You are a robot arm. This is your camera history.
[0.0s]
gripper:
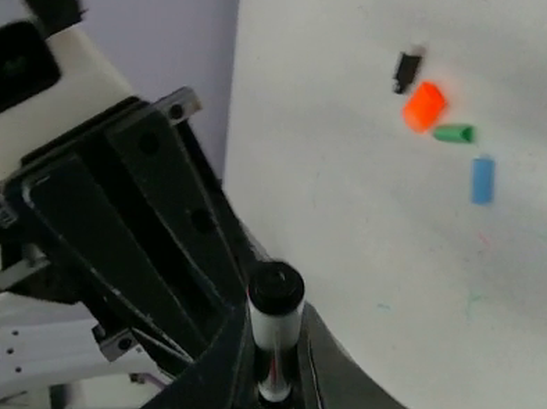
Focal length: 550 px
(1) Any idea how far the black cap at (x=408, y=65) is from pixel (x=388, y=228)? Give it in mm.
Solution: 140
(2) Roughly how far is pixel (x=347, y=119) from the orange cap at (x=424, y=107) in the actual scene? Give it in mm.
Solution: 120
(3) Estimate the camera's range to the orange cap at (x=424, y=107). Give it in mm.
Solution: 401
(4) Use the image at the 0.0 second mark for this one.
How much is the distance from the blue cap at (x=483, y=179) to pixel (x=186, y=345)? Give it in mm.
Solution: 260
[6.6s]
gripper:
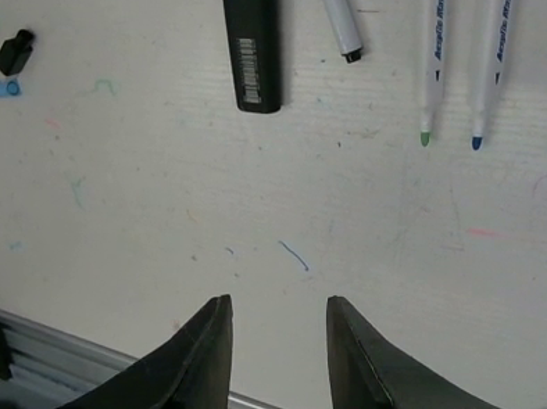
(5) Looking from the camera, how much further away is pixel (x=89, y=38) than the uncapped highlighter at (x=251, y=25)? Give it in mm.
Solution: 66
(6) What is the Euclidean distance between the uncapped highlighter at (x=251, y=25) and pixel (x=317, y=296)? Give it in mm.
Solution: 161
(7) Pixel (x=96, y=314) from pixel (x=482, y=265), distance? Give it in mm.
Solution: 306
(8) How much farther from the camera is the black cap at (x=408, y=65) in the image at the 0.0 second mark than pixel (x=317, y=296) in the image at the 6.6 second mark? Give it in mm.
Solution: 89
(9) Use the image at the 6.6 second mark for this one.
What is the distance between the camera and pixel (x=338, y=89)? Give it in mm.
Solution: 260
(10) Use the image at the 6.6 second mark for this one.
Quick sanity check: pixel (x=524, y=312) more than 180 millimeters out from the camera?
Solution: Yes.
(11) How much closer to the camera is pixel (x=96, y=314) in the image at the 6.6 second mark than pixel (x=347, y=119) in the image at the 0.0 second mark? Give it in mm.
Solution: 72
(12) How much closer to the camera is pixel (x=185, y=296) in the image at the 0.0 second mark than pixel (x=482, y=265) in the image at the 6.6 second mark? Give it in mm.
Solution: 71
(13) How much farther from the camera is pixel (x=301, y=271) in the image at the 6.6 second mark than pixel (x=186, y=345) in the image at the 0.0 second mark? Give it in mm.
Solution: 141
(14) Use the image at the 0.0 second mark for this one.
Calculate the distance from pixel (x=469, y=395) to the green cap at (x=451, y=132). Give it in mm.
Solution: 195
